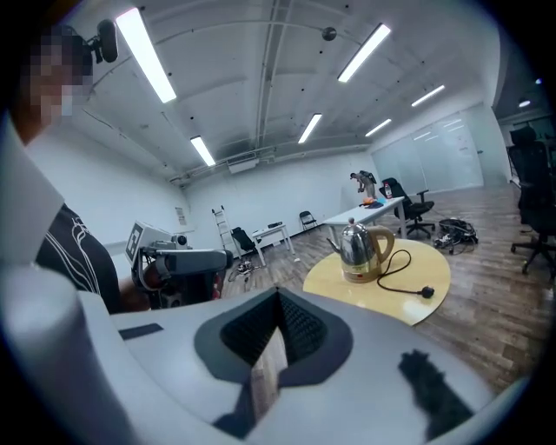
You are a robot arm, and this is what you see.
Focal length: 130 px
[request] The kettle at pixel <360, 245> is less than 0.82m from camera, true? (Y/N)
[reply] Y.
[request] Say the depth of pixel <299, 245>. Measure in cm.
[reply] 360cm.
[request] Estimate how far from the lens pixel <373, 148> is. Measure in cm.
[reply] 502cm.
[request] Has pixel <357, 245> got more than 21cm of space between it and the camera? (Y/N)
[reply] Y.
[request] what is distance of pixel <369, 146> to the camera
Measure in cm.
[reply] 516cm.
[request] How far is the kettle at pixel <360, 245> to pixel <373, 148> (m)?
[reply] 7.22m.
